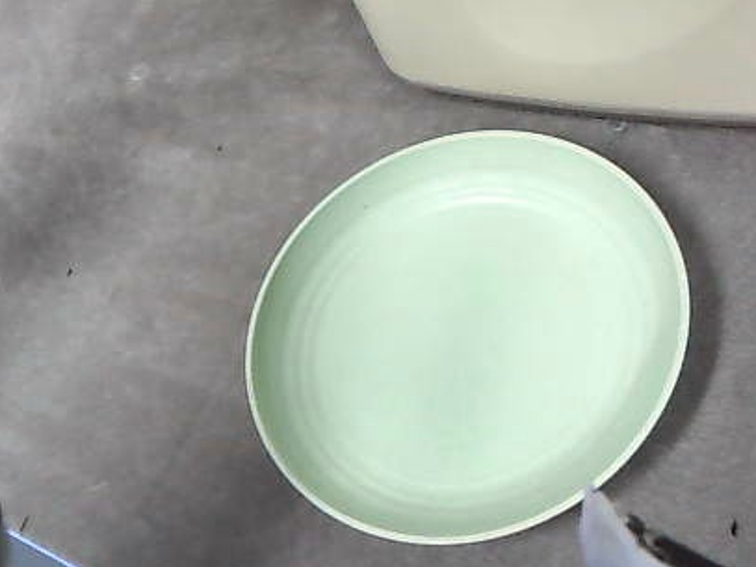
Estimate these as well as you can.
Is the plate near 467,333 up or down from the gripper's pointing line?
down
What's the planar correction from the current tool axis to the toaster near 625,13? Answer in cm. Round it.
12 cm right; 8 cm up
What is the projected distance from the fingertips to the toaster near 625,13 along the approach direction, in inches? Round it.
around 9 in
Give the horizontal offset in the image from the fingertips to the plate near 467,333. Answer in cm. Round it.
8 cm right
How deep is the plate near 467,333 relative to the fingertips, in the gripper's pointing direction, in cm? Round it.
around 25 cm
